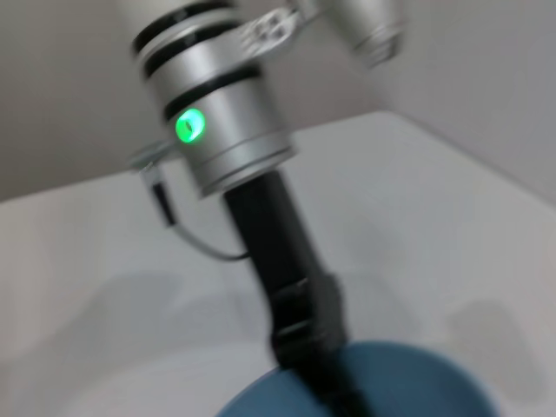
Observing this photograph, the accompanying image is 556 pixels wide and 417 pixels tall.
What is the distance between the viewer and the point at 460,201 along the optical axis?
0.61m

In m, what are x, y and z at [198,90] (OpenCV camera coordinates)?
(-0.046, -0.065, 0.287)

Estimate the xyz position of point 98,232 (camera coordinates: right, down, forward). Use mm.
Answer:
(-227, 28, 647)

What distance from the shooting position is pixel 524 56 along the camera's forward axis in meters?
0.54

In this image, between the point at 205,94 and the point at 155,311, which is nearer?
the point at 205,94

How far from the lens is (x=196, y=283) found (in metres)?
0.55

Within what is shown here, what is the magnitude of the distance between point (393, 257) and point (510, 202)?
163 mm

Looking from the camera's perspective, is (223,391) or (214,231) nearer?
(223,391)

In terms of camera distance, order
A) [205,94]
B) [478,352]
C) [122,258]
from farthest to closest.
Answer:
[122,258], [478,352], [205,94]

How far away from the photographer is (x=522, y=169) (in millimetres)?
595

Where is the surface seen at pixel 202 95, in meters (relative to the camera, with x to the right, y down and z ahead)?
(-0.044, -0.062, 0.287)

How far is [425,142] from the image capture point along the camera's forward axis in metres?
0.74

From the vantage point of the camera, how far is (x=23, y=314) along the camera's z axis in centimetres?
54.1

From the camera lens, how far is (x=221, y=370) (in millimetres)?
458

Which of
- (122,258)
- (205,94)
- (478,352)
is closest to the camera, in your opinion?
(205,94)

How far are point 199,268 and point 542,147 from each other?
0.39m

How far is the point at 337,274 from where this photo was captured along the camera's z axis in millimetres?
531

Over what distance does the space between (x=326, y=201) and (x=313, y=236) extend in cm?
7.3

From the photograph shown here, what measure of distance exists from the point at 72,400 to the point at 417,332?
0.987 ft

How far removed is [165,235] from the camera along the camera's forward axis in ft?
2.05

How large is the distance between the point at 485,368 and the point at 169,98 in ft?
1.04

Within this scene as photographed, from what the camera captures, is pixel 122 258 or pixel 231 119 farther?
pixel 122 258

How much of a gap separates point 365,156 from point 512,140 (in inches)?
7.67
